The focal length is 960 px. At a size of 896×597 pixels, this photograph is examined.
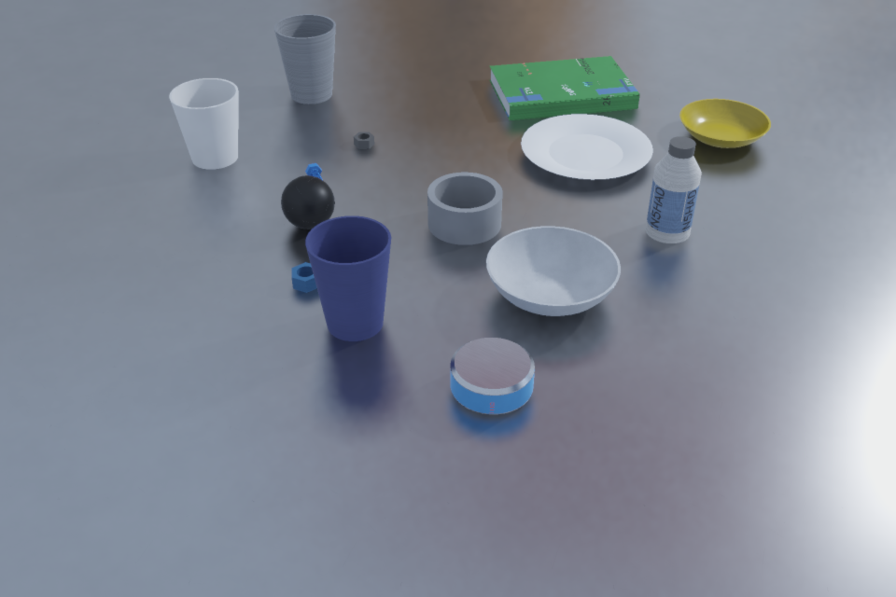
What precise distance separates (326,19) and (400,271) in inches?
20.53

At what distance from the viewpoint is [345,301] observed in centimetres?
99.8

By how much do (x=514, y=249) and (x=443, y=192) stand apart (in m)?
0.146

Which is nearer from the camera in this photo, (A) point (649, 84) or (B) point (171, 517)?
(B) point (171, 517)

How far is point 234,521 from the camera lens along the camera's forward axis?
0.851m

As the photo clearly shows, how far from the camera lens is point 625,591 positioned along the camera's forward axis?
794mm

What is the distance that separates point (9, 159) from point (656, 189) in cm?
89.1

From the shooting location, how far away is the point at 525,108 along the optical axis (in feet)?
4.681

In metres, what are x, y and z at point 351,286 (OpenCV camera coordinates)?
(-0.099, -0.012, 0.982)

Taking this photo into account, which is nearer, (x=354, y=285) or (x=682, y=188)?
(x=354, y=285)

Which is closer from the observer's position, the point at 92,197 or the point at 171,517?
the point at 171,517

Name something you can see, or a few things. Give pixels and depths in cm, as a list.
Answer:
- ball (307,201): 116.4 cm
- cup (351,283): 97.9 cm

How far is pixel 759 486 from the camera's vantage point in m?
0.882

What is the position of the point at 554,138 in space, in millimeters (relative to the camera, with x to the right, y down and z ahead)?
(154, -231, 1381)

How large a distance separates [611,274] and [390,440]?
13.09 inches

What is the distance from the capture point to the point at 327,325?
3.448 ft

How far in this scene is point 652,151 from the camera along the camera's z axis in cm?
133.1

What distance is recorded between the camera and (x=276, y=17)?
1743mm
